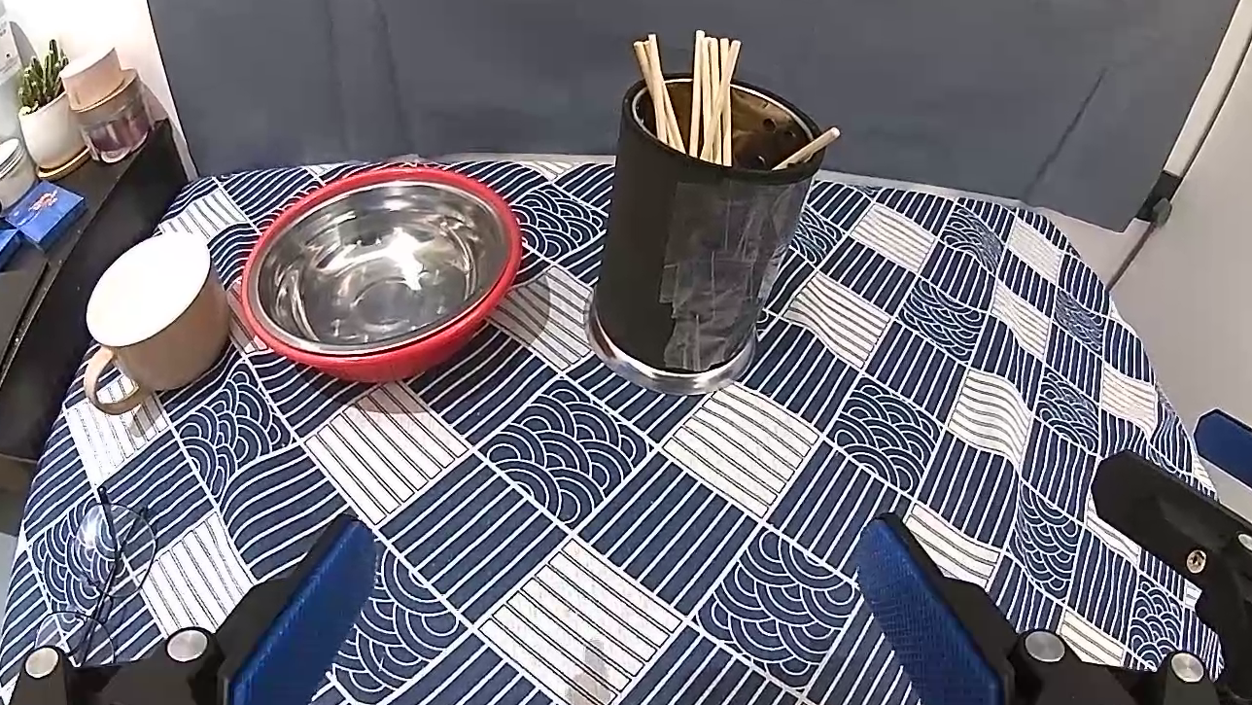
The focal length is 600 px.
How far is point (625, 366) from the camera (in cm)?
37.5
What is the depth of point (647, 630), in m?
0.277
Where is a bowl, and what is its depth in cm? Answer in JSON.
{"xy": [385, 268], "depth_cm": 38.5}
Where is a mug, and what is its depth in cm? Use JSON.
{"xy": [158, 317], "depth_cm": 28.2}
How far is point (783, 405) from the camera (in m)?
0.371
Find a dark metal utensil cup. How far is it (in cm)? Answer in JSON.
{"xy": [693, 233], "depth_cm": 28.2}
